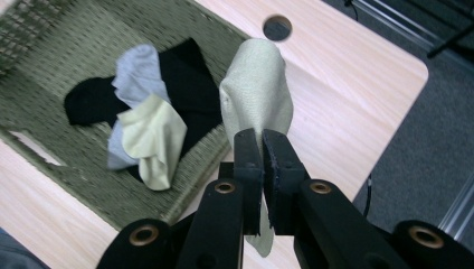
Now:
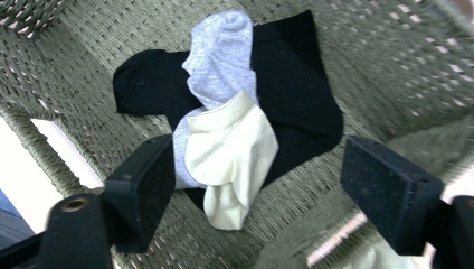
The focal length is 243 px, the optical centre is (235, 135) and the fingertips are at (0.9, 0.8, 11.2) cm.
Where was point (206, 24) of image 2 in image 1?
[126, 55]
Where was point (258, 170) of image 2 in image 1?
[174, 143]
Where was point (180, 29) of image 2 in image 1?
[109, 62]
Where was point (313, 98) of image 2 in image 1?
[204, 91]
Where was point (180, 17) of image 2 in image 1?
[108, 53]
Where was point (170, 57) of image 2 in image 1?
[105, 81]
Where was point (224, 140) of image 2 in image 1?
[146, 126]
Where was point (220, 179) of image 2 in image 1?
[148, 152]
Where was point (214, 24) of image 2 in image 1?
[130, 54]
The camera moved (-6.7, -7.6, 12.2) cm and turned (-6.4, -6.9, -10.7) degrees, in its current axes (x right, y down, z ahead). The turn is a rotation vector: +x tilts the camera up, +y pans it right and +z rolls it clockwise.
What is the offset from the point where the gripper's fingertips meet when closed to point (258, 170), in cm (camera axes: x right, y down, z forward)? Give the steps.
Same point in image 1: (174, 143)
Lens distortion: small
Corrected for the turn = (174, 143) rotated by (6.4, 6.9, 10.7) degrees = (206, 107)
Parallax in y = 107 − 170 = -63 px
Pixels from centre = 107 − 135 = -28 px
Depth = (focal length × move down − pixels from centre × move ahead) ÷ parallax = (243 × (-7.6) − (-28) × 12.2) ÷ (-63) = (-1846.8 − (-341.6)) ÷ (-63) = -1505.2 ÷ (-63) = 23.9 cm
Right of the camera = (x − centre x) × depth ÷ focal length = (258 − 235) × 23.9 ÷ 243 = 2.3 cm
Down from the camera = (y − centre y) × depth ÷ focal length = (170 − 135) × 23.9 ÷ 243 = 3.4 cm
Offset = (right, down, depth) − fingertips = (2.3, 3.4, 23.9) − (0.9, 0.8, 11.2) = (1.4, 2.6, 12.7) cm
Is that point where the fingertips would close? no
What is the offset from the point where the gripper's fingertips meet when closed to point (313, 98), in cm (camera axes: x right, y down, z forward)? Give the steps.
Same point in image 1: (204, 91)
Lens distortion: small
Corrected for the turn = (204, 91) rotated by (6.4, 6.9, 10.7) degrees = (244, 60)
Parallax in x = 244 − 313 = -69 px
Pixels from centre = 244 − 235 = 9 px
Depth = (focal length × move right − pixels from centre × move ahead) ÷ parallax = (243 × (-6.7) − 9 × 12.2) ÷ (-69) = (-1628.1 − 109.8) ÷ (-69) = -1737.9 ÷ (-69) = 25.2 cm
Right of the camera = (x − centre x) × depth ÷ focal length = (313 − 235) × 25.2 ÷ 243 = 8.1 cm
Down from the camera = (y − centre y) × depth ÷ focal length = (98 − 135) × 25.2 ÷ 243 = -3.8 cm
Offset = (right, down, depth) − fingertips = (8.1, -3.8, 25.2) − (0.9, 0.8, 11.2) = (7.2, -4.6, 14.0) cm
Is that point where the fingertips would close? no
